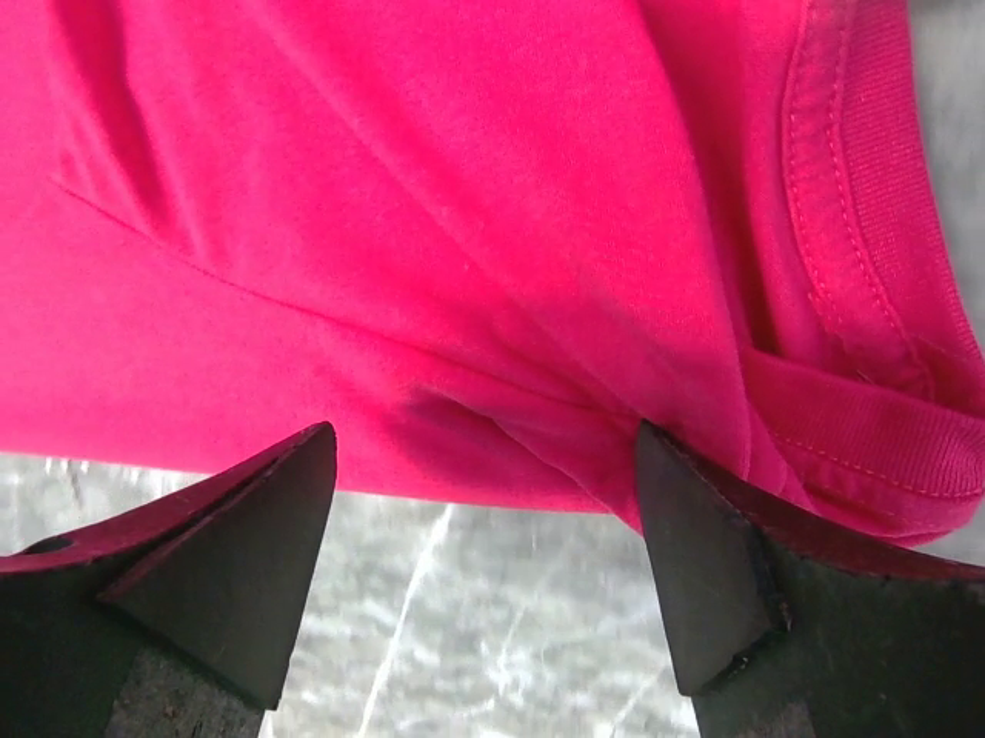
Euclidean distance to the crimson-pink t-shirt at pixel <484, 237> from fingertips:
49 mm
